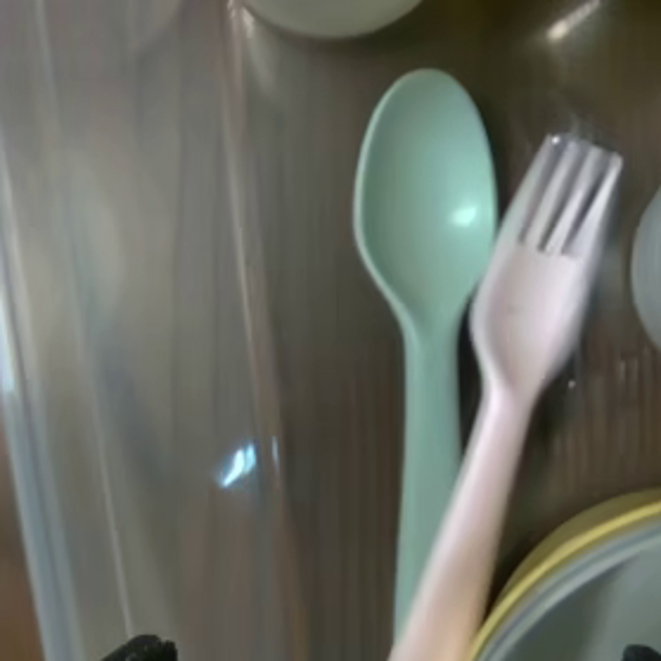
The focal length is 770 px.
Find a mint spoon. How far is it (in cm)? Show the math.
Position in the image: (427, 197)
Edge pixels: (425, 69), (425, 560)
Size in the image = 560 − 69 = 491 px
Physical size ≈ 11.8 cm
Distance = focal length × physical size / size in the image = 770 × 11.8 / 491 = 18.5 cm
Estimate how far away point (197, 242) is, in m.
0.19
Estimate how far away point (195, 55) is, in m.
0.18
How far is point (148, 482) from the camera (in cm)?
20.3
